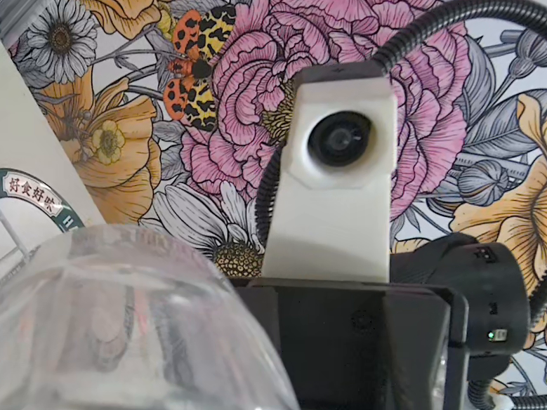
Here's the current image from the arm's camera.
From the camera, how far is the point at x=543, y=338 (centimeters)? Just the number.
74
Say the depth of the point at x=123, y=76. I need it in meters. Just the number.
0.72
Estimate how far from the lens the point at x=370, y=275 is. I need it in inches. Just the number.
8
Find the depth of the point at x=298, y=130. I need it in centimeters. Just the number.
19
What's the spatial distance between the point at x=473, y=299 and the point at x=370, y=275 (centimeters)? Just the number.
9
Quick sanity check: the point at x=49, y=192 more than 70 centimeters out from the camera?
No.
